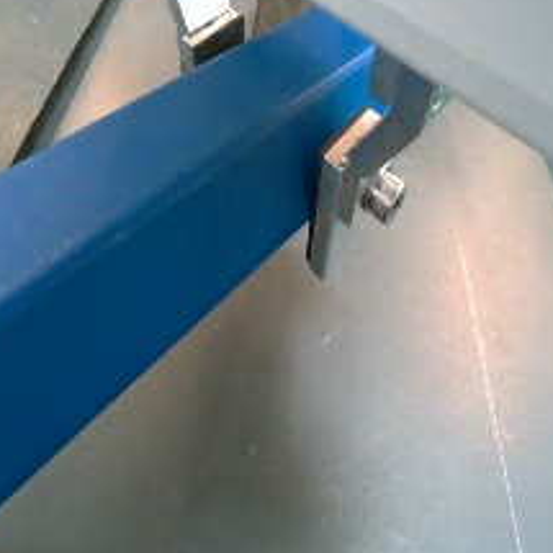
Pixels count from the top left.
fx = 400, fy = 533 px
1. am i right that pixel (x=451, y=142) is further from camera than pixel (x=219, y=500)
yes
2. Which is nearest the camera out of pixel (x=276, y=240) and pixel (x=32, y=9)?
pixel (x=276, y=240)
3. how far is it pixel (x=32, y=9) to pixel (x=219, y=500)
approx. 245 millimetres
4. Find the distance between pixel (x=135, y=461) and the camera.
approx. 155 millimetres
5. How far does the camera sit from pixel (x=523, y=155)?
approx. 276 millimetres
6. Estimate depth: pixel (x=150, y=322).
approx. 108 millimetres
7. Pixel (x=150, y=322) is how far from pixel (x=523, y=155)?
approx. 270 millimetres
